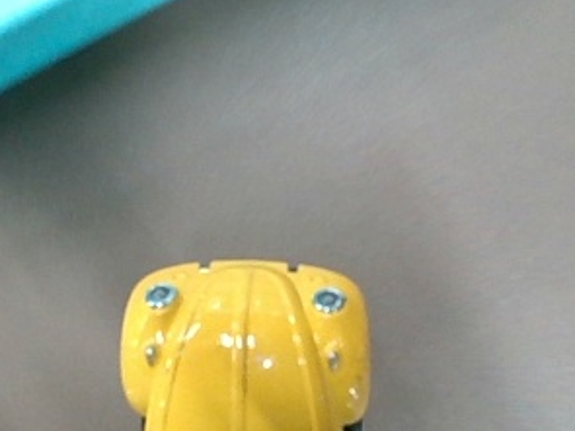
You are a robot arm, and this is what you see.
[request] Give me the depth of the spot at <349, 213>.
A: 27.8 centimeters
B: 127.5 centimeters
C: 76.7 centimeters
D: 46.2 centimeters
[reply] A
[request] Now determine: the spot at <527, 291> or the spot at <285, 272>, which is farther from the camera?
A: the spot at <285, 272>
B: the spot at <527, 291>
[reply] B
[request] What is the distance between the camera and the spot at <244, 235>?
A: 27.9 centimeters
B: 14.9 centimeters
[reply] A
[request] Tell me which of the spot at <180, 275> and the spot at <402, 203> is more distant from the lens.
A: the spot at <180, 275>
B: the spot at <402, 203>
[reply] B
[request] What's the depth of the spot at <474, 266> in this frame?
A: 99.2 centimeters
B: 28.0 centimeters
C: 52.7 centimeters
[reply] B
